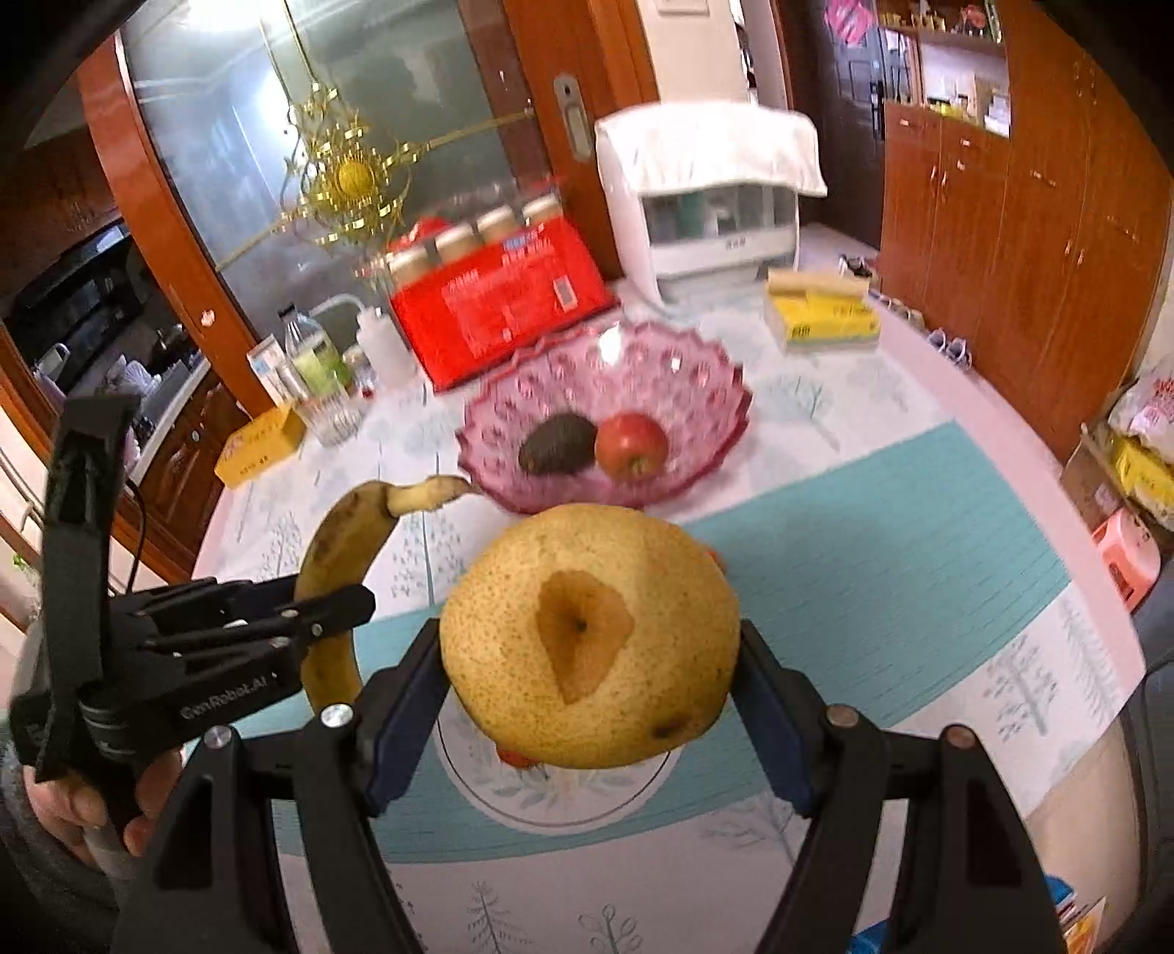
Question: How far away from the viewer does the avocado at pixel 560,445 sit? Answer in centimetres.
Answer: 40 centimetres.

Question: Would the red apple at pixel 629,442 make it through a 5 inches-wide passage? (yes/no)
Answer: Yes

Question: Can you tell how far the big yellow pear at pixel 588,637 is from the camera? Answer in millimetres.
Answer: Depth: 90 millimetres.

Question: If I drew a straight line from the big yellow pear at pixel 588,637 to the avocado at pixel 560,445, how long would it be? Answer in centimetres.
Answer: My estimate is 32 centimetres.

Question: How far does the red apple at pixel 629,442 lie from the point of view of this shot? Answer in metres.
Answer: It's roughly 0.37 metres from the lens.

